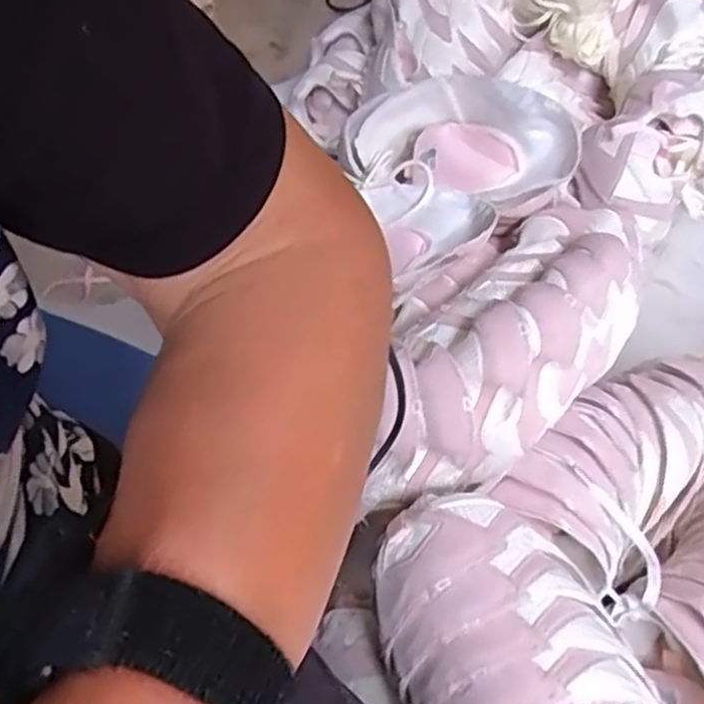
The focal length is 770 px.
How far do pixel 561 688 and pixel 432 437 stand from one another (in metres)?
0.18

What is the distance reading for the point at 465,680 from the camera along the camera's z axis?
477mm

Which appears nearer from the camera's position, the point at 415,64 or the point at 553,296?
the point at 553,296

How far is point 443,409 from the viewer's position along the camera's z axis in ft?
1.81

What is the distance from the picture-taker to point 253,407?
0.659ft

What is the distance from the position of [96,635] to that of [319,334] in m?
0.09

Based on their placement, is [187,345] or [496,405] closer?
[187,345]

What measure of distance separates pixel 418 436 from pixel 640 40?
70.7 centimetres

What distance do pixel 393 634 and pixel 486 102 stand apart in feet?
1.55

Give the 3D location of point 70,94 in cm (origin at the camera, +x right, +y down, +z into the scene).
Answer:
(-7.2, -6.6, 19.3)

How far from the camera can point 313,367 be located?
213mm

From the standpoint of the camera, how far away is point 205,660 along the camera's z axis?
6.64 inches

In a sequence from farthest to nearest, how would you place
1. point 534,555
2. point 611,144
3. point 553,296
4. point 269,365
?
point 611,144
point 553,296
point 534,555
point 269,365

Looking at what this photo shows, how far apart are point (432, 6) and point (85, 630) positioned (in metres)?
0.96

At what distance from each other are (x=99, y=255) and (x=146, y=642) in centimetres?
11.3

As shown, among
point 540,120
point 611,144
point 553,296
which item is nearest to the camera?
point 553,296

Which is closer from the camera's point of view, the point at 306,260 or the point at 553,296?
the point at 306,260

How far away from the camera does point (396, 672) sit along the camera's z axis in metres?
0.51

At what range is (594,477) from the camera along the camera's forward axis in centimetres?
65.1

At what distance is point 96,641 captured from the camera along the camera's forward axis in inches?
6.40

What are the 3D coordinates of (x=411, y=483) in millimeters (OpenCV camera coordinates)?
(44, 97, 579)

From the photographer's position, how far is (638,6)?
0.95 meters

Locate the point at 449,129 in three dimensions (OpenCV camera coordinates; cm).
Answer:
(9.8, -22.4, 76.0)
